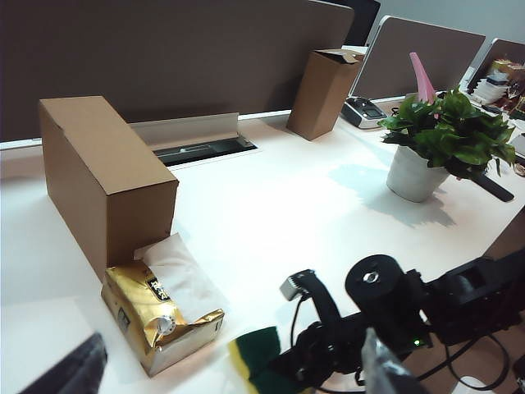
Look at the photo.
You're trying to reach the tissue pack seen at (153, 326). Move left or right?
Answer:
left
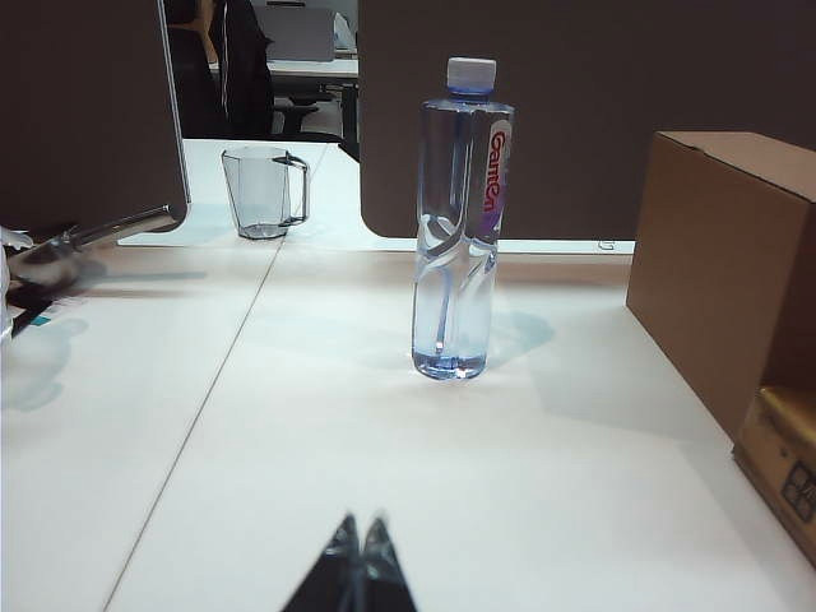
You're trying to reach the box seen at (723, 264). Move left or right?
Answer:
right
